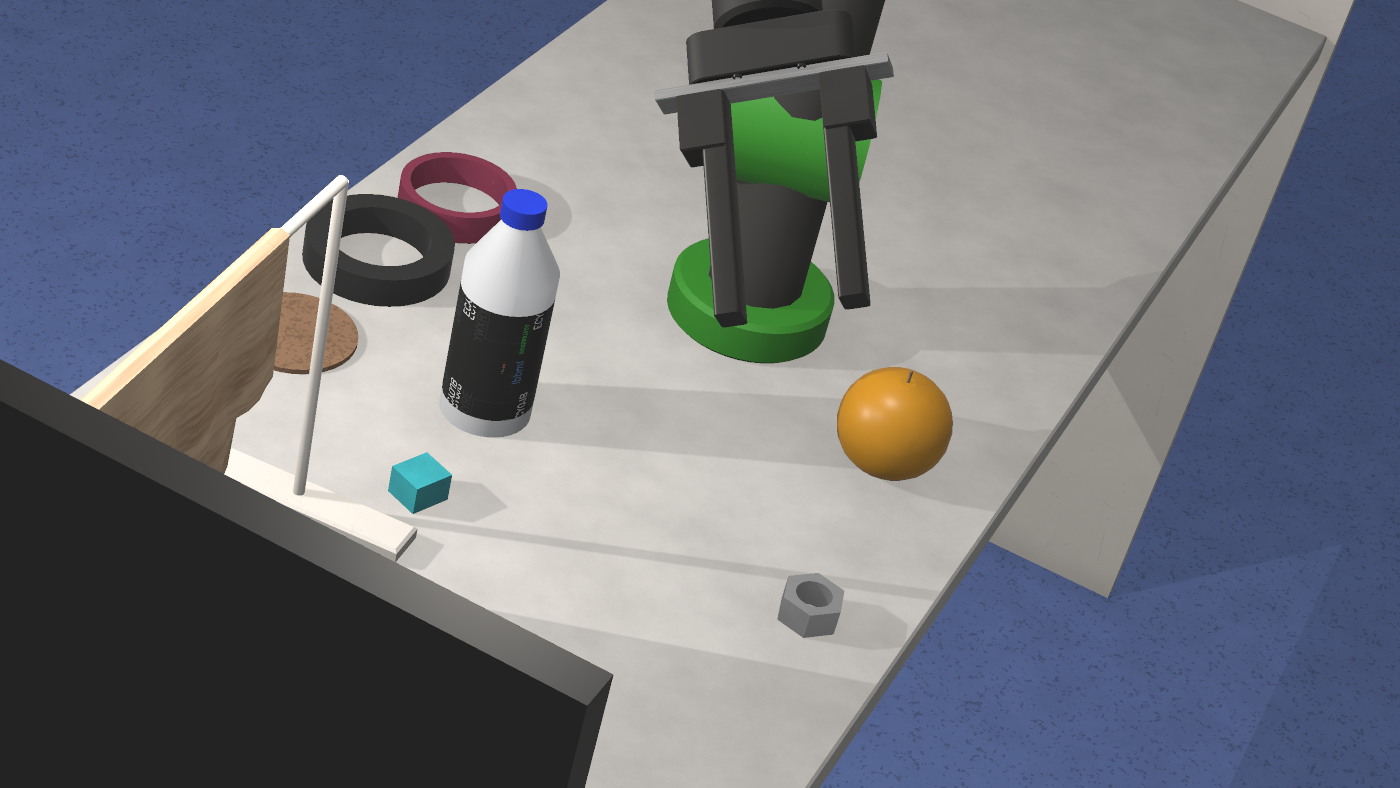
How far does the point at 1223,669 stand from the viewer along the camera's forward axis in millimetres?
2892

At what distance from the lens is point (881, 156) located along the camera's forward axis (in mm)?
2127

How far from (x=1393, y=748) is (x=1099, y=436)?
0.494 meters

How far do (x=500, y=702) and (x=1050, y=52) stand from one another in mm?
1566

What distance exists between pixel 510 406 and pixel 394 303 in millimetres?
161

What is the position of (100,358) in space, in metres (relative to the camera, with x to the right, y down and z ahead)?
(-0.710, -0.042, 2.920)

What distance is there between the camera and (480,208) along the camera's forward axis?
6.353 ft

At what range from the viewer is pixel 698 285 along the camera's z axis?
1851 millimetres

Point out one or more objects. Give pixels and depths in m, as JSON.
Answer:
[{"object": "bottle", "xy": [501, 322], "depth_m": 1.654}]

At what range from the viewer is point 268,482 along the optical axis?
1611 millimetres

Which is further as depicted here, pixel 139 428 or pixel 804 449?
pixel 804 449

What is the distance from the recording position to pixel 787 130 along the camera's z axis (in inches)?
68.69

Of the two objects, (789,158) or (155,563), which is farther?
(789,158)

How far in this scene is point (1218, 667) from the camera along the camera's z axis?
2893mm

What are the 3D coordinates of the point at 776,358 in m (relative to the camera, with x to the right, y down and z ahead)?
(0.057, -0.027, 1.845)

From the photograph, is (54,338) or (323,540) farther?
(54,338)

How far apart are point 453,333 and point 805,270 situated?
0.981ft

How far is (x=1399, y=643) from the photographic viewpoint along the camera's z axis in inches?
118.07
